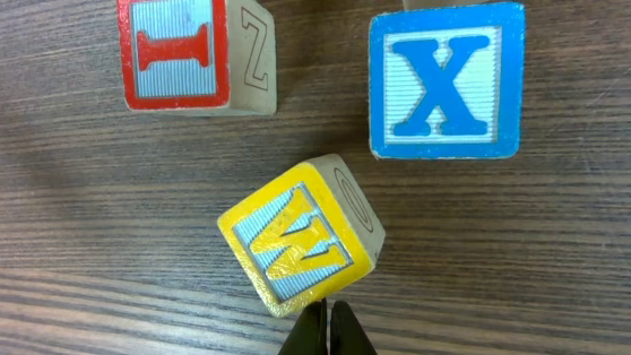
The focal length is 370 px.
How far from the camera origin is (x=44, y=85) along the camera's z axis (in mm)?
138

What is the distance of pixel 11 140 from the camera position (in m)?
0.15

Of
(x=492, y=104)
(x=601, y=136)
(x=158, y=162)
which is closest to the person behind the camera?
(x=492, y=104)

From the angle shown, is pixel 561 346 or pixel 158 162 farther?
pixel 158 162

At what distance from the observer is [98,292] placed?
0.14 m

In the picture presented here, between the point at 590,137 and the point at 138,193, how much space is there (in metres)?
0.14

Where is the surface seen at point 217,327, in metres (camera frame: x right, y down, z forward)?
(-0.035, 0.054, 0.131)

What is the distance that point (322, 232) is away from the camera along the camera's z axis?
0.275 feet

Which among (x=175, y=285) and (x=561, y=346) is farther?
(x=175, y=285)

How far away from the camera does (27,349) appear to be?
0.521 feet

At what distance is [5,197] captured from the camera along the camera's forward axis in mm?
150

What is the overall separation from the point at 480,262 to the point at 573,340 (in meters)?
0.03

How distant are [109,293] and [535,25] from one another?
168mm

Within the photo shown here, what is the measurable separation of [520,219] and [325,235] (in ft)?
0.19

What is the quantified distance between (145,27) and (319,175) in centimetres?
5.5

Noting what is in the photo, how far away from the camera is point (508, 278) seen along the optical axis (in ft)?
0.34

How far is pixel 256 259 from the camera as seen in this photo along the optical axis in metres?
0.09

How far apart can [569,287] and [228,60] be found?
10.8 cm

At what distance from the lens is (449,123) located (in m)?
0.07

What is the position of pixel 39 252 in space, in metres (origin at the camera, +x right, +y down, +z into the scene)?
(-0.111, 0.030, 0.150)

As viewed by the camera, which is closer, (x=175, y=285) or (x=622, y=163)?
(x=622, y=163)

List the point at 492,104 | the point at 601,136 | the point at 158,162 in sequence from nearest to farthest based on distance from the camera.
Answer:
the point at 492,104
the point at 601,136
the point at 158,162

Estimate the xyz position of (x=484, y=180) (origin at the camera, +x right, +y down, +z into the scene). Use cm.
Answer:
(4.8, 0.1, 10.1)
